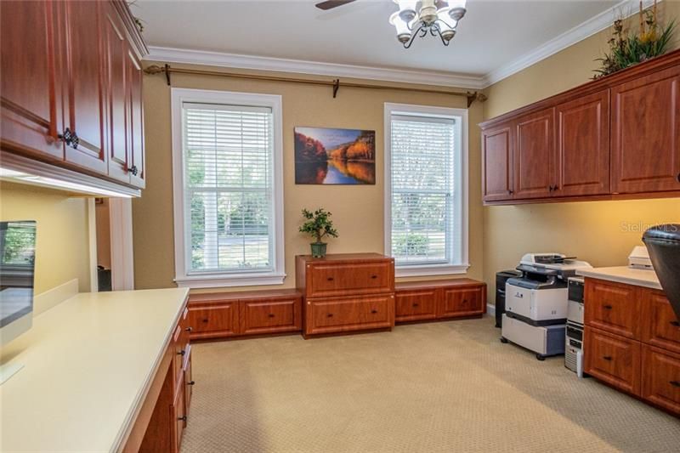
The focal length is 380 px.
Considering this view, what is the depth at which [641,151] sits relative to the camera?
102 inches

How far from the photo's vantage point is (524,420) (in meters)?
2.32

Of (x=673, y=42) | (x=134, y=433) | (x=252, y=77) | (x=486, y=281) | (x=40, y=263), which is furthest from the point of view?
(x=486, y=281)

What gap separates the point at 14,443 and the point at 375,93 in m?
4.39

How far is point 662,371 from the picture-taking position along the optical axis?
2336mm

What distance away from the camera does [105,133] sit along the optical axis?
1573 mm

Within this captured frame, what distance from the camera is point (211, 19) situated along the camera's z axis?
3.30 m

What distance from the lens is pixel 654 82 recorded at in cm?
250

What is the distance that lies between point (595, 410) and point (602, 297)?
78 centimetres

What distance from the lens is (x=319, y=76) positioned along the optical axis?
434cm

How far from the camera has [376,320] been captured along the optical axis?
4.02 metres

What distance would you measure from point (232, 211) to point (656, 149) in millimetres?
3715

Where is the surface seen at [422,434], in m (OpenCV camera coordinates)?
(0.48, 1.22, 2.19)

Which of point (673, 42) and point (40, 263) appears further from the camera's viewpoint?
point (673, 42)

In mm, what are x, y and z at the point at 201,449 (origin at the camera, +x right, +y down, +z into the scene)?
(-765, 1225, 2068)

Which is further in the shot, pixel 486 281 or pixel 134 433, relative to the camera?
pixel 486 281

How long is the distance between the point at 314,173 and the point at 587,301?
287 cm

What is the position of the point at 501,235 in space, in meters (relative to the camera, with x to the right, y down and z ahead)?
(1.99, 0.11, 4.61)

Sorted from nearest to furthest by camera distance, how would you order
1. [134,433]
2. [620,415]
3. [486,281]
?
[134,433] < [620,415] < [486,281]

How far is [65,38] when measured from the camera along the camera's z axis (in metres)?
1.19

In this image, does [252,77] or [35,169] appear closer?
[35,169]

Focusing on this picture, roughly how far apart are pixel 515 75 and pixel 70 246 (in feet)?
15.1

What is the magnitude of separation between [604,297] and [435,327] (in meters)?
1.87
